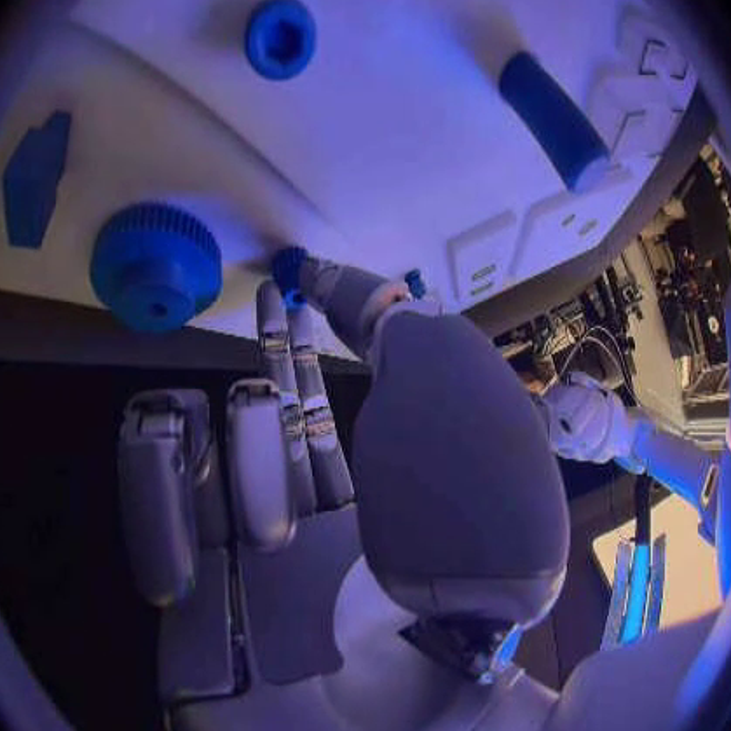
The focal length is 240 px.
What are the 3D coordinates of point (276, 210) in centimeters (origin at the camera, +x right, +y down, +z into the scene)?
(-3.9, -5.5, 9.1)

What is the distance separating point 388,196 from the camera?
10.1 centimetres

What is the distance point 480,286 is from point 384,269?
12.5 cm

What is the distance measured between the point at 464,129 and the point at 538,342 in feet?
5.193

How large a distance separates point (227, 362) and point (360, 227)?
0.201 m

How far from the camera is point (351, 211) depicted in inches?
3.95

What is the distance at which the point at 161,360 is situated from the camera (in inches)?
6.85

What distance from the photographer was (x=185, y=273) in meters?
0.078

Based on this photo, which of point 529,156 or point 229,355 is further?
point 229,355

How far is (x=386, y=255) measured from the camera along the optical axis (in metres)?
0.150

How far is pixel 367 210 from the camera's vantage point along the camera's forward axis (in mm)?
104

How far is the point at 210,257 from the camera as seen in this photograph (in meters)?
0.084

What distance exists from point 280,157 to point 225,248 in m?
0.053

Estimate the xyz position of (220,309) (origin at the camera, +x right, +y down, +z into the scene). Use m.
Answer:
(-0.096, -0.030, 0.137)

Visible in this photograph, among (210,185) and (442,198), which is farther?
(442,198)

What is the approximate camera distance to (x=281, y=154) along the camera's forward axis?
62 millimetres

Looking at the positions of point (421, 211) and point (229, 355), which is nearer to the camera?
point (421, 211)
